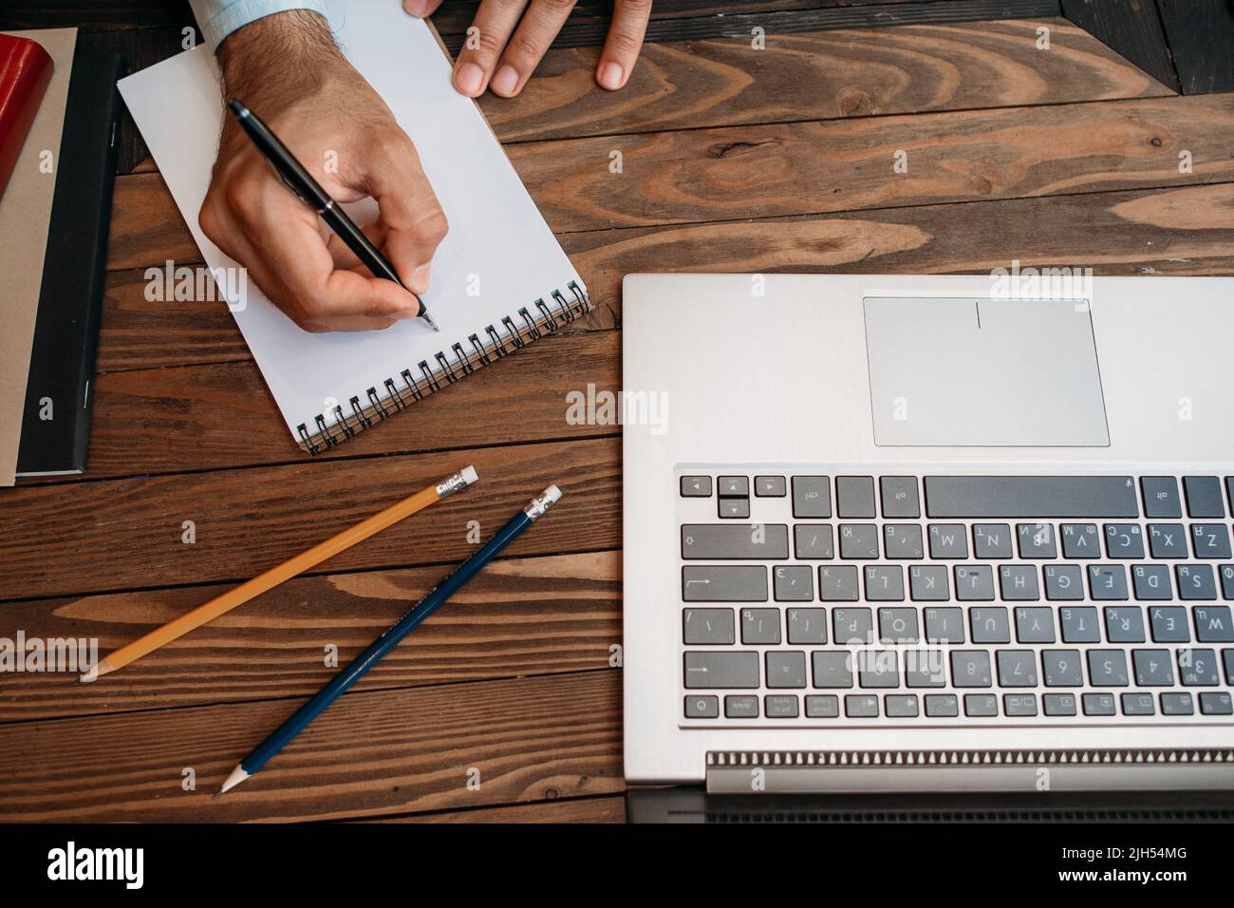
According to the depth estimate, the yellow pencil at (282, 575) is 44.6 centimeters from the camera.
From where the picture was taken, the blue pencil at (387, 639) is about 44.0 centimeters away.
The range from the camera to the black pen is 42.0 centimeters.
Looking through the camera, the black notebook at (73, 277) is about 48.0 centimeters away.
